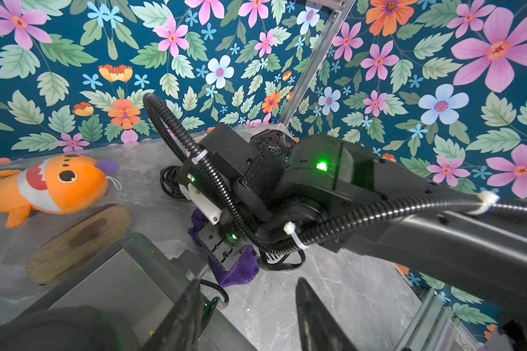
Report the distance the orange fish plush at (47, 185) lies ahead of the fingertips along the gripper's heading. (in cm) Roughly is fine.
23 cm or so.
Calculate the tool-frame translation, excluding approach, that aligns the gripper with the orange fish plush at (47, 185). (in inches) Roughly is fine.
You'd move 14 in to the left and 3 in down.
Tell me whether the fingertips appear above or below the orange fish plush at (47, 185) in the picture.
The fingertips appear below the orange fish plush at (47, 185) in the picture.
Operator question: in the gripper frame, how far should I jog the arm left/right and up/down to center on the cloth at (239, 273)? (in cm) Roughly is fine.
The alignment correction needed for the cloth at (239, 273) in the tool frame is 2 cm to the left and 20 cm down.
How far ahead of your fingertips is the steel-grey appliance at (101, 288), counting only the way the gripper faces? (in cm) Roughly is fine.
3 cm from the fingertips.
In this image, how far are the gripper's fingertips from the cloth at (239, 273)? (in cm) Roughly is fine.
I estimate 26 cm.
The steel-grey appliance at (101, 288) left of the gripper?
yep
